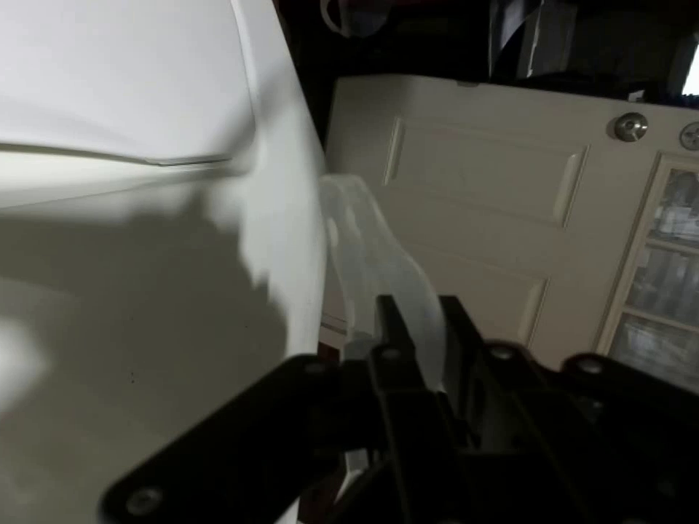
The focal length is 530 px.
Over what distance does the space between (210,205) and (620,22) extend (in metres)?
3.574

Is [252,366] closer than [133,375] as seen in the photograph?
No

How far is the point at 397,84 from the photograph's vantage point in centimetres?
157.3

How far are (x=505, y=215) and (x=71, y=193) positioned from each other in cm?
138.0

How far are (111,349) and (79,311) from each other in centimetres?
3.2

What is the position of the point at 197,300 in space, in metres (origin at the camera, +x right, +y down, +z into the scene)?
(-0.094, 0.024, 0.326)

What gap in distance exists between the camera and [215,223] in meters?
0.325

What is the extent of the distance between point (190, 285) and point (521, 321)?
1.374 metres

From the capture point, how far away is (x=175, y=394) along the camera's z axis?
0.329 m

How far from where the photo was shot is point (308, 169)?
15.80 inches

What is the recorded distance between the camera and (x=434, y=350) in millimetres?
157

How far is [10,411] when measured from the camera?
0.769 feet

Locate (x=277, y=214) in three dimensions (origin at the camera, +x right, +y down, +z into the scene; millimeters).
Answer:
(-51, -34, 376)

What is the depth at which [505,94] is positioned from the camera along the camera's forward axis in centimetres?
142.4

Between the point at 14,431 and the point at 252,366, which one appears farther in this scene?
the point at 252,366

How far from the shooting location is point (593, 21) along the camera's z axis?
10.615ft

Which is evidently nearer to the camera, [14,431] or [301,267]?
[14,431]
